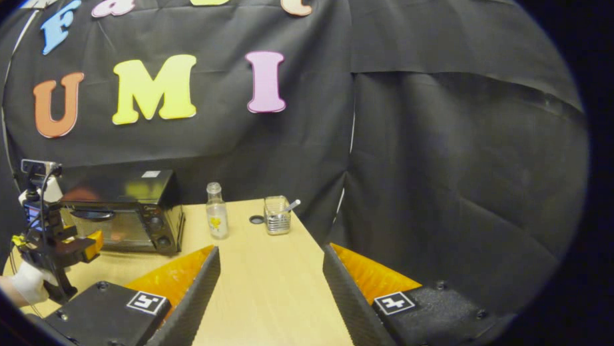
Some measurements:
[request] Measure the straight-line distance from the oven at pixel (124,215) to the point at (210,193). Give it in inches. A rough figure will do. Tell me briefly.
[reply] Somewhere around 10 inches.
[request] Along the viewing direction, how far away is the oven at pixel (124,215) (inches)? A rough figure will do. Tell me briefly.
[reply] Estimated at 15 inches.
[request] Distance from the point at (206,174) to the point at (178,111) (inches)? A rough figure will do. Answer in a sentence.
[reply] They're about 13 inches apart.
